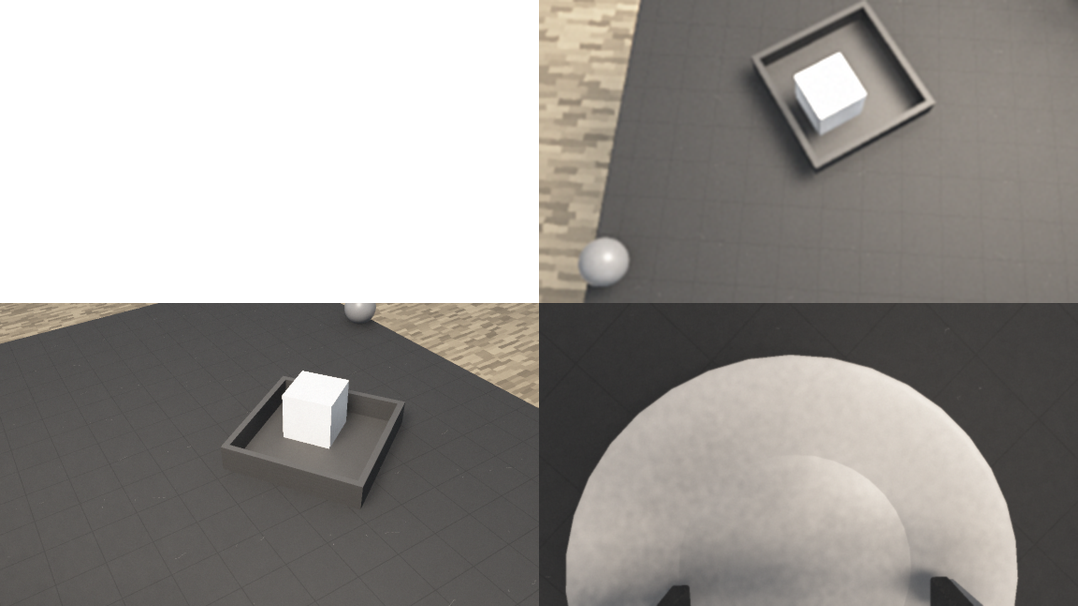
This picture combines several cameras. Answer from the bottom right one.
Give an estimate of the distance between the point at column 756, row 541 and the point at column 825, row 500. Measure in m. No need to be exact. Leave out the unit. 0.04
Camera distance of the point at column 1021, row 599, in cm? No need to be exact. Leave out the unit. 16
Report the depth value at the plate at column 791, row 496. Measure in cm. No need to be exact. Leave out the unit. 15
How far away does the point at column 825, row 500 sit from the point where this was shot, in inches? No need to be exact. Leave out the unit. 6
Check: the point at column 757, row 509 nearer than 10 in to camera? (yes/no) yes
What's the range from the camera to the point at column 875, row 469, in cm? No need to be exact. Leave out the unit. 15
